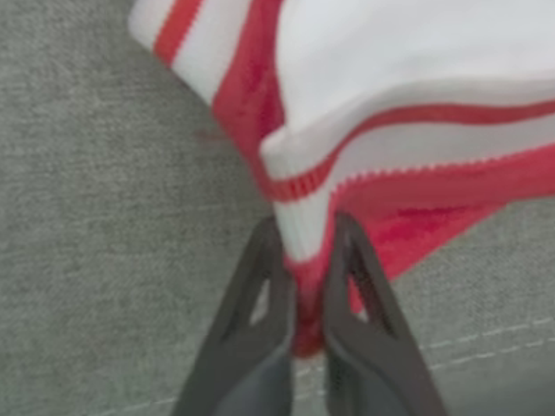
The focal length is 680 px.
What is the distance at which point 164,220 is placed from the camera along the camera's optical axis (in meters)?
0.130

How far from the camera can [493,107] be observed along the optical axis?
127 millimetres

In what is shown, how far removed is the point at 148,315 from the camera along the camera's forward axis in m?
0.134

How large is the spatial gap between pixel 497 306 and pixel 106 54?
10.1cm

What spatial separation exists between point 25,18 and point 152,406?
7.9 cm

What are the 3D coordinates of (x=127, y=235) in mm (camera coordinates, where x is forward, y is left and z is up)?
(129, 28, -5)

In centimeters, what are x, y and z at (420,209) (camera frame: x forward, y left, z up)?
(13.1, -2.8, 0.0)

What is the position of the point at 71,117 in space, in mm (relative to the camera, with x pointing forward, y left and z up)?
(123, 37, 17)

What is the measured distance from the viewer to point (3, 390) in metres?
0.130

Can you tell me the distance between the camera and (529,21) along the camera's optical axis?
0.419 ft

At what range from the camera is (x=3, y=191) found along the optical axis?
0.123 metres

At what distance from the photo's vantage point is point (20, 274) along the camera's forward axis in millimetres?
126

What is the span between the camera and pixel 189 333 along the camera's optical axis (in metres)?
0.137

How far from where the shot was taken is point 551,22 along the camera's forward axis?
5.10 inches
